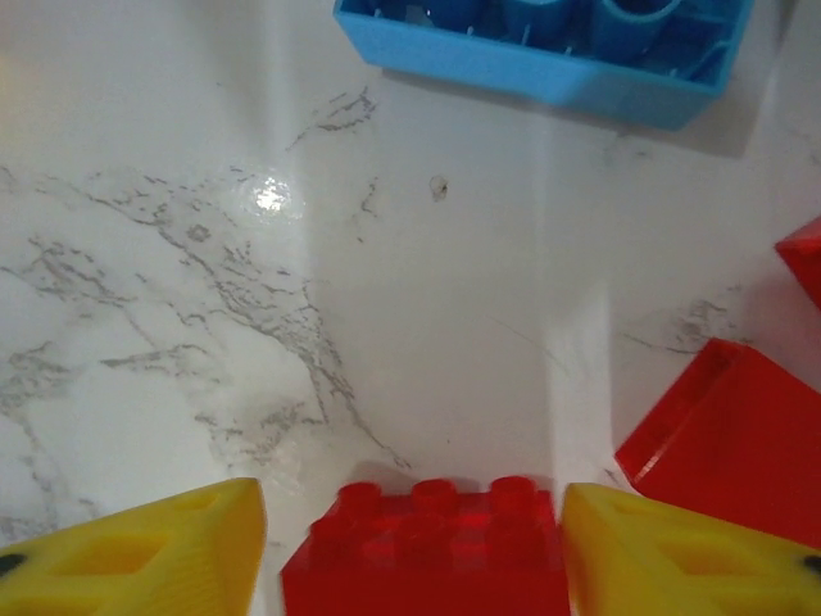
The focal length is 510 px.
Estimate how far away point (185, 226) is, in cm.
11.8
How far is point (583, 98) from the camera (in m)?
0.090
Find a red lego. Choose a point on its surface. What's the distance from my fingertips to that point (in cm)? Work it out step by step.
Where the fingertips would meet: pixel (413, 507), depth ≈ 9.3 cm
Red lego: pixel (438, 551), depth ≈ 8.3 cm
Forward = object depth - fingertip depth = 8.3 - 9.3 = -1.0 cm
Right of the fingertips ≈ 0.4 cm
Down from the fingertips ≈ 0.3 cm
Straight-line distance = √(forward² + right² + down²) = √((-1.0)² + 0.4² + 0.3²) = 1.1 cm
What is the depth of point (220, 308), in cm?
11.8
